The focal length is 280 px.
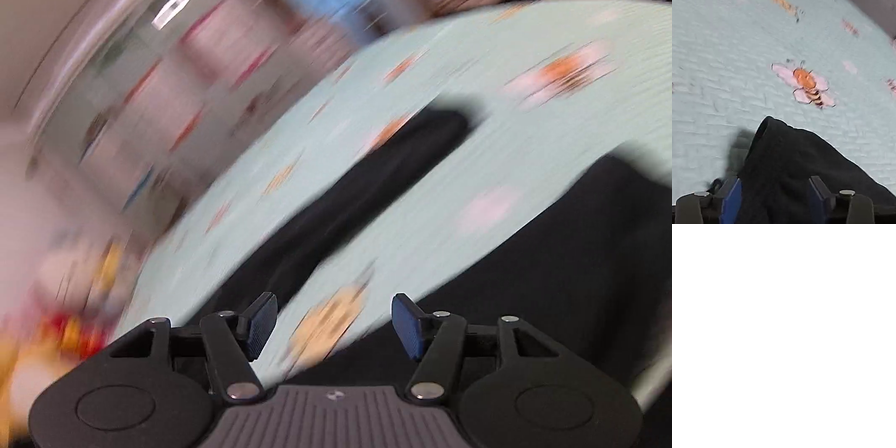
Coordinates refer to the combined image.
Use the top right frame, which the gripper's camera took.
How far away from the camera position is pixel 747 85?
0.406m

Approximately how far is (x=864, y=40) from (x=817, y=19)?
25.4cm

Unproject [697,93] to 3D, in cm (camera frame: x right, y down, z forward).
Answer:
(-10.7, -2.4, 33.7)

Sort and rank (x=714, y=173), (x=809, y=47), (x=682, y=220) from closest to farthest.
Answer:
(x=682, y=220) < (x=714, y=173) < (x=809, y=47)

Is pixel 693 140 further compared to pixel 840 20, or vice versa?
pixel 840 20

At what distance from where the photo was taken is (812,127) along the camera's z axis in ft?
1.434

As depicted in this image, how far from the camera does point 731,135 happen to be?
32.9 centimetres

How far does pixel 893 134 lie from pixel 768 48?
0.344 metres

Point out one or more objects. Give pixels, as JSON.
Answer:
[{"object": "dark garment", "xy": [797, 189]}]

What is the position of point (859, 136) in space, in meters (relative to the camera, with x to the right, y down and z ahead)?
(0.142, 0.046, 0.512)

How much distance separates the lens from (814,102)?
1.605 feet

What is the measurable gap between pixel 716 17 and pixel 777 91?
18.2 centimetres

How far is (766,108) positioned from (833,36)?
0.460 meters

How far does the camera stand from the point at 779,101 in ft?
1.413

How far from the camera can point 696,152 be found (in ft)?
0.928

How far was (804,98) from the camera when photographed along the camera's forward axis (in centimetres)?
47.6

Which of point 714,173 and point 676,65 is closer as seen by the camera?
point 714,173

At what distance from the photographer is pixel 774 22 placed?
607 mm
